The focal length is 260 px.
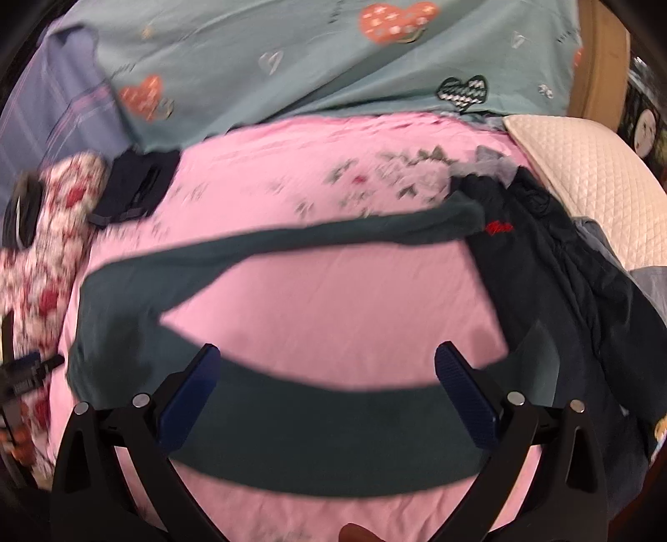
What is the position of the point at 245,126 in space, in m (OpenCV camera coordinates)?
(-0.192, -0.336, 0.495)

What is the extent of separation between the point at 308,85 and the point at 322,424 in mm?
567

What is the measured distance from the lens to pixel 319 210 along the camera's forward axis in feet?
1.233

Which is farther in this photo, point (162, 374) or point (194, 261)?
point (194, 261)

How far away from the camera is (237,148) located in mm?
489

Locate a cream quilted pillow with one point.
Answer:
(584, 175)

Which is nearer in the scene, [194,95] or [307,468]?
[307,468]

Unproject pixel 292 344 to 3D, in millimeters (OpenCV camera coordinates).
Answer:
(-41, 78, 274)

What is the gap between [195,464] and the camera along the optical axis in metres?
0.196

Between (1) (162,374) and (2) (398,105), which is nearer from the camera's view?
(1) (162,374)

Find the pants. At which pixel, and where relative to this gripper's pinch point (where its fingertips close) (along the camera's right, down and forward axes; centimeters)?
[316,421], offset (-1.4, 10.8, 9.1)

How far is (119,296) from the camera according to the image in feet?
1.112

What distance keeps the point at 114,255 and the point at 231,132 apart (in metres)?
0.380

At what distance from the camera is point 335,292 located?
30.2 centimetres

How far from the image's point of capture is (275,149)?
0.471 meters

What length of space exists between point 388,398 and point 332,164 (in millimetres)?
377

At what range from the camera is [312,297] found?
0.993 ft

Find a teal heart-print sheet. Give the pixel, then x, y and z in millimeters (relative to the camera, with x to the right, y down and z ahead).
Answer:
(333,54), at (7, -431, 371)

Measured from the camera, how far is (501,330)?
243 millimetres

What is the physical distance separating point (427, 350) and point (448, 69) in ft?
1.893
